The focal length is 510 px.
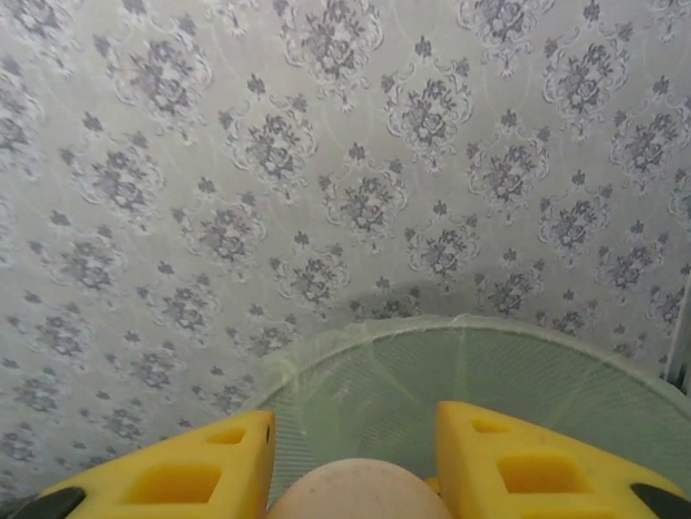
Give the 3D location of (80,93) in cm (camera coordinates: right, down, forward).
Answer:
(-17.6, -11.0, 33.1)

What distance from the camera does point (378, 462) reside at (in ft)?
0.258

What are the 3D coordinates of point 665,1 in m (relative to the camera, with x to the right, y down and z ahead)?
(0.218, -0.175, 0.332)

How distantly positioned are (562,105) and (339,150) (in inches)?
6.66

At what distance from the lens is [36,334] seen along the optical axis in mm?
447

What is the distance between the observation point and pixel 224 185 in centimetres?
38.1

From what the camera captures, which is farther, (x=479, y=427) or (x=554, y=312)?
(x=554, y=312)

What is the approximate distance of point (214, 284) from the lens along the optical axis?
0.434m

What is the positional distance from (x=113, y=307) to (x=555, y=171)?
38.9 cm

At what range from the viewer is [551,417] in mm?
301

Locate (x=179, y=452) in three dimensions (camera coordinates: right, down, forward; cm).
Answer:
(-2.4, 2.8, 7.4)

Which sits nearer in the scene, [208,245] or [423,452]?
[423,452]

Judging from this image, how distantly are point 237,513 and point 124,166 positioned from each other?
1.146 ft

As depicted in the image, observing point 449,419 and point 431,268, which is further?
point 431,268

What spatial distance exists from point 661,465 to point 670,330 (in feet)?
1.137

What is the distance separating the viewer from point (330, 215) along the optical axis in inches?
15.98

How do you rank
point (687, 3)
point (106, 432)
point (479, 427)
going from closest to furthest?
point (479, 427), point (687, 3), point (106, 432)

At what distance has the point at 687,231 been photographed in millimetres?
452

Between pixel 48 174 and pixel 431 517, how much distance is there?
14.96 inches

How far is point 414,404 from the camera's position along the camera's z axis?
1.073ft

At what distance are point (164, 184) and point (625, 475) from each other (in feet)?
1.194

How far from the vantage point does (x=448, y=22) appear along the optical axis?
327mm

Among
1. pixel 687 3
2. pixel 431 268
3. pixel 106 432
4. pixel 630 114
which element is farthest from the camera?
pixel 106 432
